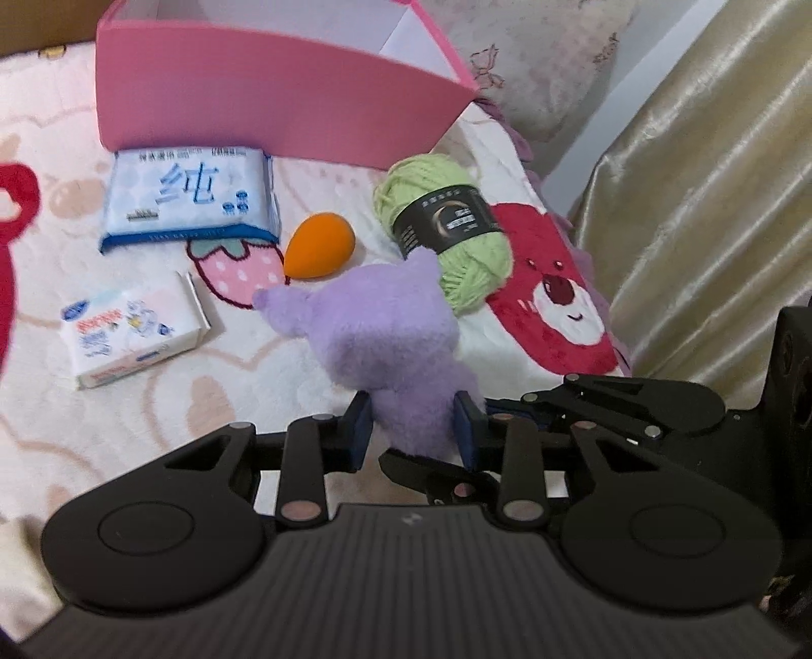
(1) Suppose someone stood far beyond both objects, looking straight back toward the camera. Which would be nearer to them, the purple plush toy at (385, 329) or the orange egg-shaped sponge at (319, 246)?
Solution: the orange egg-shaped sponge
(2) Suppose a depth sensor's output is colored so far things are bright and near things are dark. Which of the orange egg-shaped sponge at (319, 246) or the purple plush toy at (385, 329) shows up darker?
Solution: the purple plush toy
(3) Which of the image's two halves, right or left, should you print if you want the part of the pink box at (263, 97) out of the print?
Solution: right
